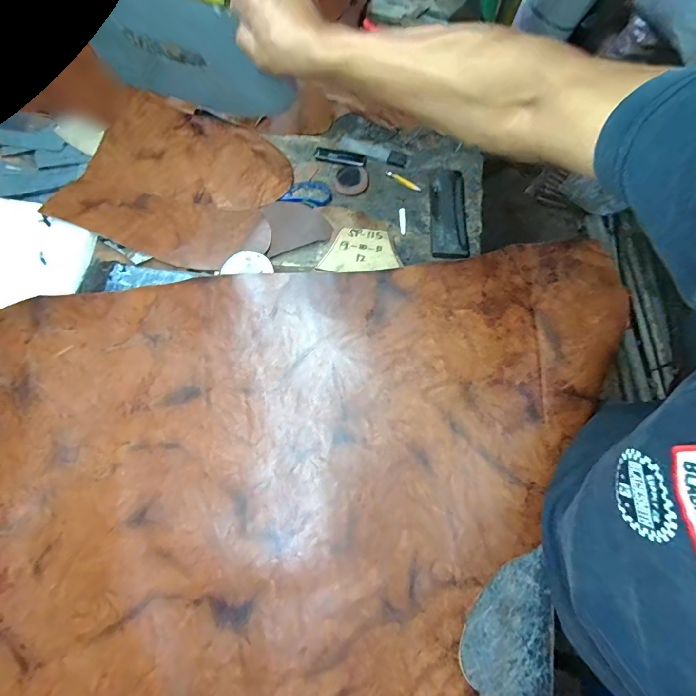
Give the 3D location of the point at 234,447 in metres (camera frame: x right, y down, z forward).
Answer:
(-0.146, 0.128, 0.480)

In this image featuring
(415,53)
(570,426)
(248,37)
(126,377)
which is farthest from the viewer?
(126,377)

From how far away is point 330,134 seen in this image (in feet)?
2.07

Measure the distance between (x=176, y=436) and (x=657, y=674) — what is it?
505mm

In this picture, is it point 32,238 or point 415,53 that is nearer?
point 415,53

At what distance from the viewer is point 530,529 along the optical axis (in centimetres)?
43.6

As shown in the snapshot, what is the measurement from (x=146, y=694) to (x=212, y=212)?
0.61 m

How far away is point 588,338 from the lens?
0.47 meters

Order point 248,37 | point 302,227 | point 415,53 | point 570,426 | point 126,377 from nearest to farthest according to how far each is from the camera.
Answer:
point 415,53 < point 248,37 < point 570,426 < point 126,377 < point 302,227

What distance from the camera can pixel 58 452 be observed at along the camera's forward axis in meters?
0.47

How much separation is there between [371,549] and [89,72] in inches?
34.55

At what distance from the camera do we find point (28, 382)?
0.48 meters

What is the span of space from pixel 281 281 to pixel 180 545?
0.35 meters

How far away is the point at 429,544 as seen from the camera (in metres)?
0.44

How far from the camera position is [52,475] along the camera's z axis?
1.511 ft

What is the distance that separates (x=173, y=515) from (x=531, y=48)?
1.891 feet

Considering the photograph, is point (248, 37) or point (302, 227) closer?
point (248, 37)

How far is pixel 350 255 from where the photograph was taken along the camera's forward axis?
21.87 inches

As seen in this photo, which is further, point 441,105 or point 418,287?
point 418,287

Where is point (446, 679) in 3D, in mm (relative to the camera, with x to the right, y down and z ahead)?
(109, 365, 412)

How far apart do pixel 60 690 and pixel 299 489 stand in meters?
0.33

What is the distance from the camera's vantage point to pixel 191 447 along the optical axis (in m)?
0.48

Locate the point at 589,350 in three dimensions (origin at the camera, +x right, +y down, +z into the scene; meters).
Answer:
(0.300, 0.003, 0.463)
